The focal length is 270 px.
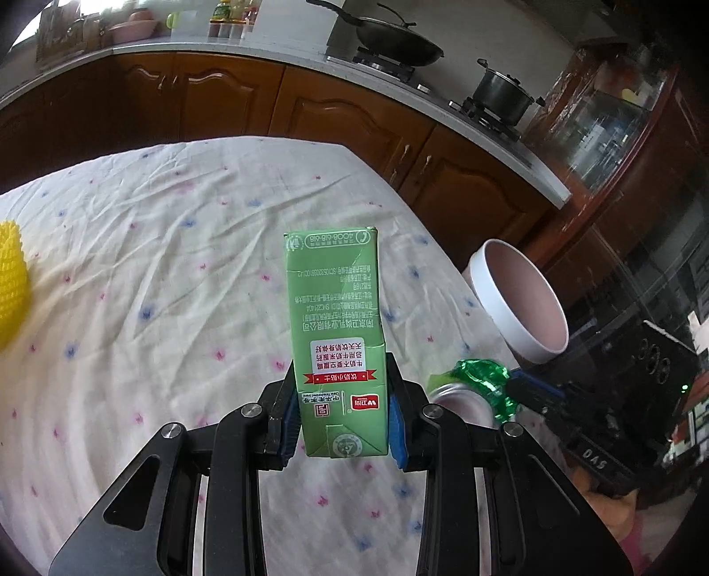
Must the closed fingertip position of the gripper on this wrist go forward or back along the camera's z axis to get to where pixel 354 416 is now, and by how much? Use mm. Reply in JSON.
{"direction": "back", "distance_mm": 42}

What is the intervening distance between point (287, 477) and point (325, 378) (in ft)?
0.33

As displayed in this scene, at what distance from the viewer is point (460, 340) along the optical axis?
9.77 inches

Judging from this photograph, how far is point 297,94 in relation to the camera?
2.050ft

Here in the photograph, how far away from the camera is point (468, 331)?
260mm

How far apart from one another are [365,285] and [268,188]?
24.9 cm

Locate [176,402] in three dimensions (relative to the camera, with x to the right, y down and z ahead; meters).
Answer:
(-0.104, 0.070, 0.139)

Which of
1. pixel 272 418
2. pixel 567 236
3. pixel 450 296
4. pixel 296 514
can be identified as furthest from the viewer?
pixel 567 236

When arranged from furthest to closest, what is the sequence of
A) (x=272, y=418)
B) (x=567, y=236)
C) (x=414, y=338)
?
(x=567, y=236) > (x=414, y=338) > (x=272, y=418)

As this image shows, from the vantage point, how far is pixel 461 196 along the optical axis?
29.19 inches

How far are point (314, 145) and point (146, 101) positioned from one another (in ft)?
3.01

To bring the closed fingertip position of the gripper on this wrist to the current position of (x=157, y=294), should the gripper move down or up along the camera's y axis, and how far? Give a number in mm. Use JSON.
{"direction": "up", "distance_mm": 32}

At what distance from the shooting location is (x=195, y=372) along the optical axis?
15.5cm

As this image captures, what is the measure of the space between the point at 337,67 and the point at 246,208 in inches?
23.25

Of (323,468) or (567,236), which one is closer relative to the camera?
(323,468)

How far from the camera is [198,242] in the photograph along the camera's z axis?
8.46 inches

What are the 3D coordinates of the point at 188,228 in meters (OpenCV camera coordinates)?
(-0.141, -0.058, 0.219)

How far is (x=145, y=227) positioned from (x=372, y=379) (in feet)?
0.79

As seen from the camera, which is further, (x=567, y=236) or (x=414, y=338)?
(x=567, y=236)

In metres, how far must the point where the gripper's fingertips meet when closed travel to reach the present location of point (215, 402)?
0.09

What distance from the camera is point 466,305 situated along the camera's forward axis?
0.28 m

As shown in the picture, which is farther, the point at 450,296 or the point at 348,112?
the point at 348,112

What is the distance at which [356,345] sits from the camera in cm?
9.0

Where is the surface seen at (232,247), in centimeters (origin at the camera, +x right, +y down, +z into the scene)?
(-9.5, -3.8, 22.4)

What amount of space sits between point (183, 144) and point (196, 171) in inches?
3.36

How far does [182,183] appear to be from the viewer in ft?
0.82

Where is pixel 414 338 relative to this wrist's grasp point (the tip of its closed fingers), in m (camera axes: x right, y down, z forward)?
(0.064, 0.007, 0.102)
